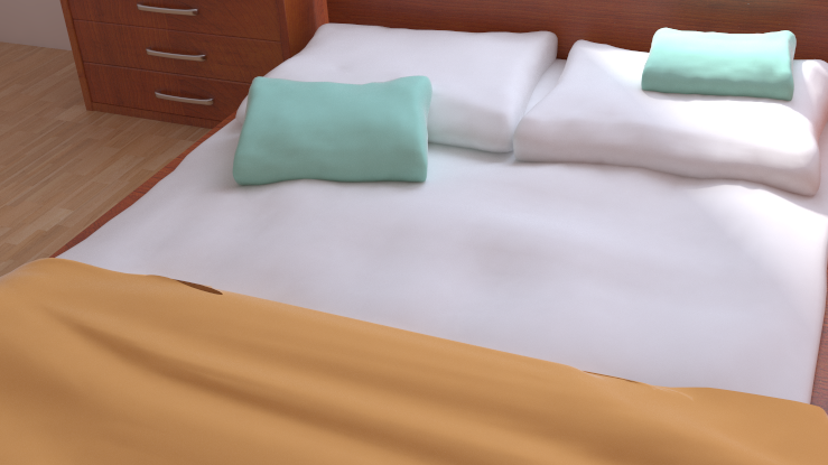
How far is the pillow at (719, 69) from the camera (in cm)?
221.8
